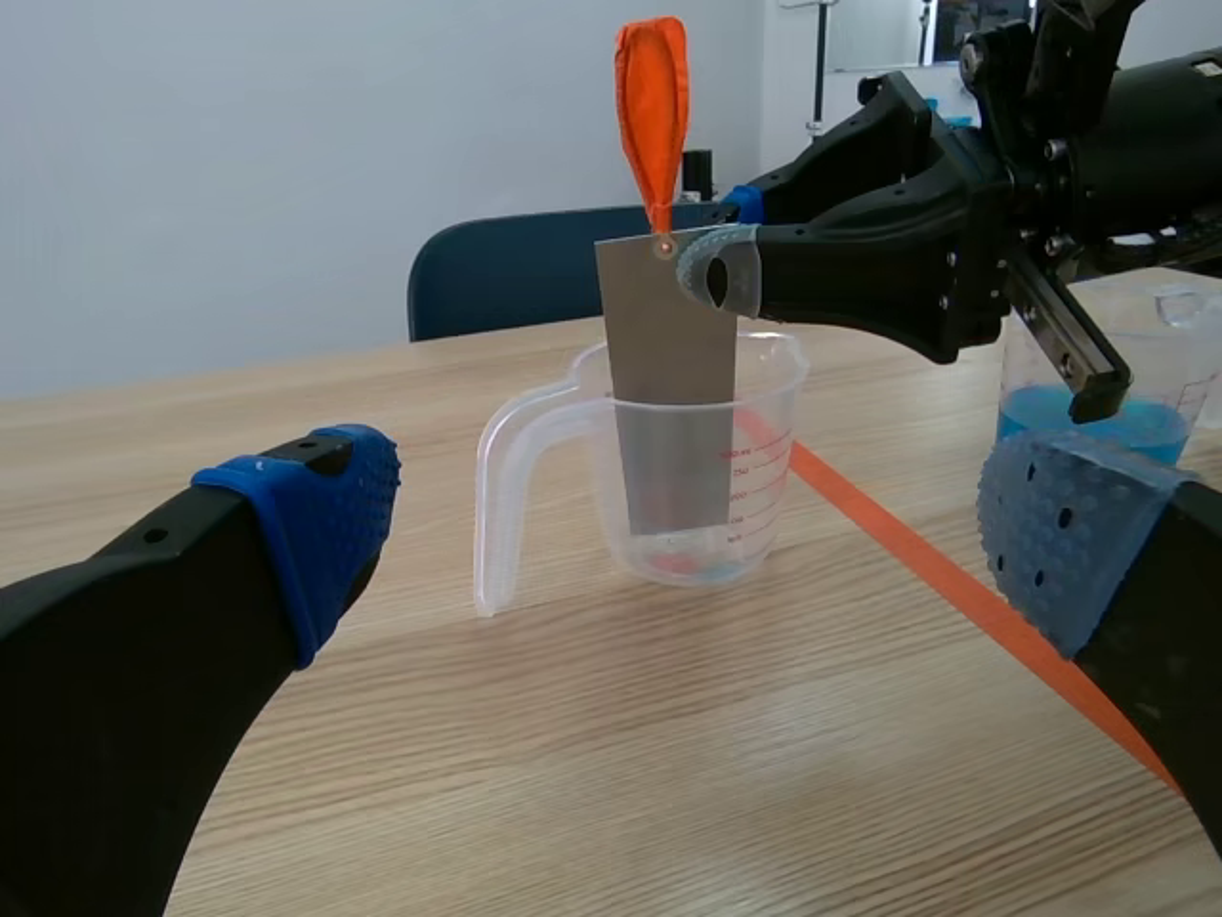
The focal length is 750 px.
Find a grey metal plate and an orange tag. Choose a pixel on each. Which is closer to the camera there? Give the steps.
Grey metal plate: pixel (667, 365), depth: about 24.8 cm
Orange tag: pixel (650, 106), depth: about 17.6 cm
Compare the depths: 17.6 < 24.8
Closer to the camera: orange tag
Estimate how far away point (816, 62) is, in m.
2.171
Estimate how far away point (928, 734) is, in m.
0.235
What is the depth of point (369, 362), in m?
0.595
